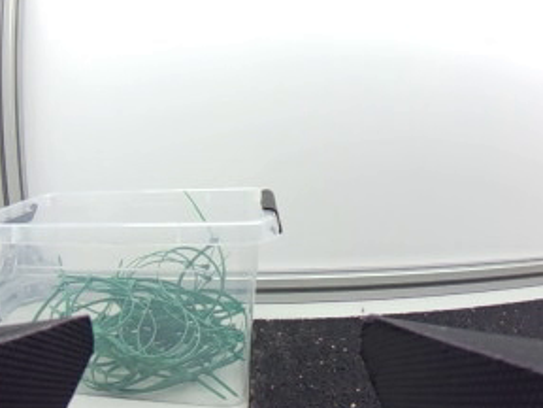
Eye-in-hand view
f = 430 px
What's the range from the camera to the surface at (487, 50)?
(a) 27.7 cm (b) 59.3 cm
b
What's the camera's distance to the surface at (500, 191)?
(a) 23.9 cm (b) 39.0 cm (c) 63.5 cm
c
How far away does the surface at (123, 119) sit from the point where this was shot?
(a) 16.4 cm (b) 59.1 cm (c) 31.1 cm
b
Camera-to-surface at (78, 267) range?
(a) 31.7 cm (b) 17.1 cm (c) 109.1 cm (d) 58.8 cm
a
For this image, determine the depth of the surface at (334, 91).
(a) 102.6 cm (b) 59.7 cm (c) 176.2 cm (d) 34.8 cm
b
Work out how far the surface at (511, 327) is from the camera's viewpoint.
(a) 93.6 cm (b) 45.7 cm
b
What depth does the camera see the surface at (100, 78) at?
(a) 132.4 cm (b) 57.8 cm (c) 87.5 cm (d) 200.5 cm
b
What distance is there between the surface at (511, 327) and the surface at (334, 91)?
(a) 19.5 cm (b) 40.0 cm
b
